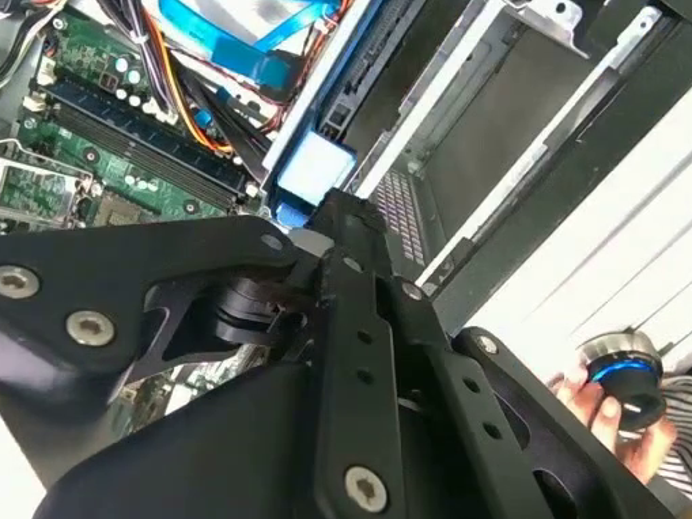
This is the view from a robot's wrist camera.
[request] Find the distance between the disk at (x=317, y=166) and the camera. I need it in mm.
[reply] ~210 millimetres
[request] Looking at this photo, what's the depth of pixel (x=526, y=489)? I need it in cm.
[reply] ~7.7 centimetres
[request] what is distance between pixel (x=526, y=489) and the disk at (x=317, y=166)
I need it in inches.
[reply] ~6.1 inches
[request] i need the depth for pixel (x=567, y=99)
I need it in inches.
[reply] ~7.4 inches
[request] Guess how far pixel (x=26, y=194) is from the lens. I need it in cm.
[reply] ~37.1 centimetres
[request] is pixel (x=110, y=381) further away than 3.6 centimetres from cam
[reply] Yes
